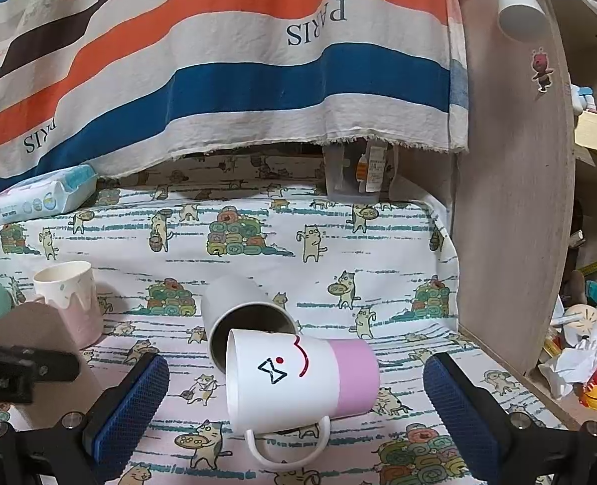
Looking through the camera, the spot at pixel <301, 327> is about 40.1 cm away.
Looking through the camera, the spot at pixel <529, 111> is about 23.9 cm away.
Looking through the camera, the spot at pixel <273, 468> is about 15.1 cm away.
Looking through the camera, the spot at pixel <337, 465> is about 16.9 cm away.
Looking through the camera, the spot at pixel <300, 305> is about 40.7 cm away.
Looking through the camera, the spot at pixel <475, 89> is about 31.9 cm away.
